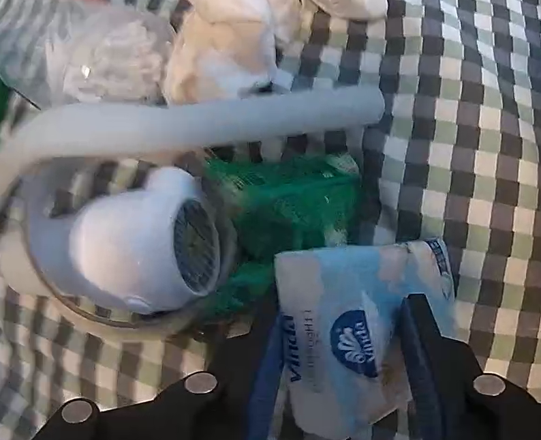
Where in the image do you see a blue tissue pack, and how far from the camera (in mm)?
(346,338), 99 mm

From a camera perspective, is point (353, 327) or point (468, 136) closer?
point (353, 327)

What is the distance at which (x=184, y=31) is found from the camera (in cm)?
16.4

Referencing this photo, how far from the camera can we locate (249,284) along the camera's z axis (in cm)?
12.9

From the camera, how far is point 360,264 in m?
0.106

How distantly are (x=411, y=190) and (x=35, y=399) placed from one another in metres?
0.202

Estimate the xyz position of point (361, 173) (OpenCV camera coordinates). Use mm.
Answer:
(36, -18, 163)

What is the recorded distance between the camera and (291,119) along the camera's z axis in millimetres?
151

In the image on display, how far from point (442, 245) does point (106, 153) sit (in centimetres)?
12.0

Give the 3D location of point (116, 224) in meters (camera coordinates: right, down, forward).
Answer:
(-0.051, 0.002, 0.132)

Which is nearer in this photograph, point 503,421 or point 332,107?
point 503,421

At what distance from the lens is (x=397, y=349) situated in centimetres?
10.3

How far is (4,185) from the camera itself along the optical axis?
14.4 cm

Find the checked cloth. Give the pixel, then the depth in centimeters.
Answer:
(483,147), 15.2 centimeters

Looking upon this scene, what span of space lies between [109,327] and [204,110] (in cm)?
8.3

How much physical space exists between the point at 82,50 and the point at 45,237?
9.1 centimetres

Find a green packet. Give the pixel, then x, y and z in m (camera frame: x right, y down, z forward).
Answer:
(291, 201), at (0.007, -0.006, 0.131)

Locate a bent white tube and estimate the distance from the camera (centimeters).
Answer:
(182, 134), 14.0 centimeters

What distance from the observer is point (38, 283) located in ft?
0.520

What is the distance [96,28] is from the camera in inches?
6.47

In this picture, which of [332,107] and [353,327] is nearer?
[353,327]
